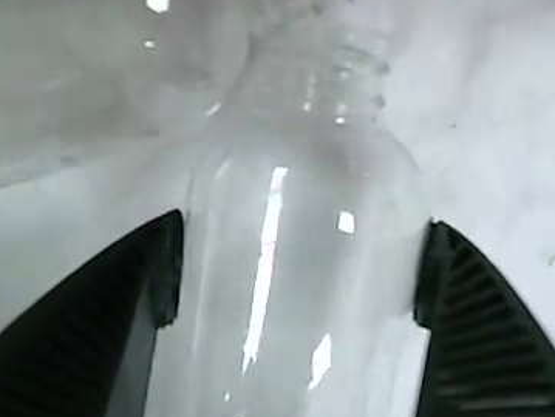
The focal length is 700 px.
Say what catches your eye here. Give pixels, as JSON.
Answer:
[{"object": "capless bottle", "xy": [303, 152]}]

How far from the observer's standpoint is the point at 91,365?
98 mm

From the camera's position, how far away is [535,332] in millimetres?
106

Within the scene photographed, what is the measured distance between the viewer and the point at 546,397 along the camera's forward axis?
93mm

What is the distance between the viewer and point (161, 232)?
0.130m

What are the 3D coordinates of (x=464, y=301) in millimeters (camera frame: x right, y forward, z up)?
(30, 113, -15)

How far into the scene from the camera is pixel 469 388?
3.71 inches

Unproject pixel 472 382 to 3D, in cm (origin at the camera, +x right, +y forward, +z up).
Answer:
(2.6, 9.6, -2.3)

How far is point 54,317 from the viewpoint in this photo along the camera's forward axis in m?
0.106

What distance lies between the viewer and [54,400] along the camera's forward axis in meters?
0.091

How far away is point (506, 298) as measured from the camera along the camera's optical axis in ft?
0.373
